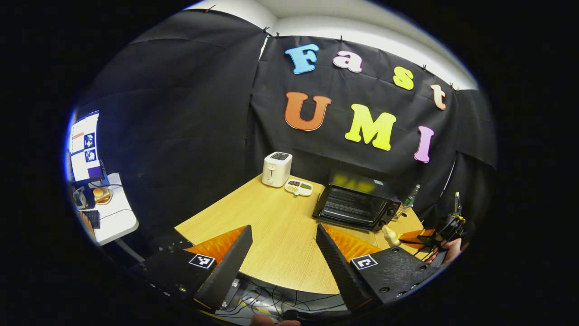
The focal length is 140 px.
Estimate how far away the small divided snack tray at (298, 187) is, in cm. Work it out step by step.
True span ≈ 15.4 cm
Edge pixels: (285, 184), (312, 191)
Span in the image = √((312 − 285)² + (191 − 184)²) = 28 px
Distance from the camera = focal length × true span / span in the image = 140 × 15.4 / 28 = 77.0 cm
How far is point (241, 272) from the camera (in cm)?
25.8
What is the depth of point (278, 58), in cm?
80.3
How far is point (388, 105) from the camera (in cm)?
74.6
